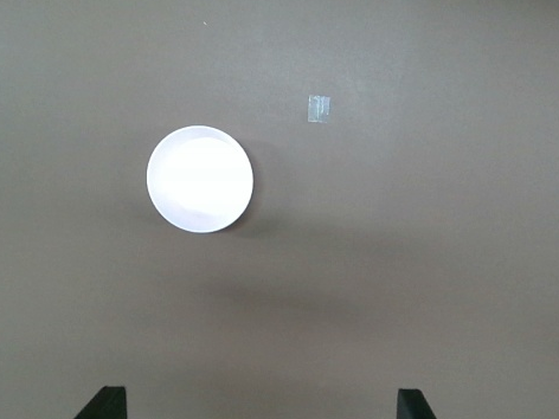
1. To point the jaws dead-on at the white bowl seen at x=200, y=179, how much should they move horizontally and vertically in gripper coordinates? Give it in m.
0.100 meters left and 0.082 meters up
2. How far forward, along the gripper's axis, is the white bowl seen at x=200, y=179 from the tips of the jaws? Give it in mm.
392 millimeters
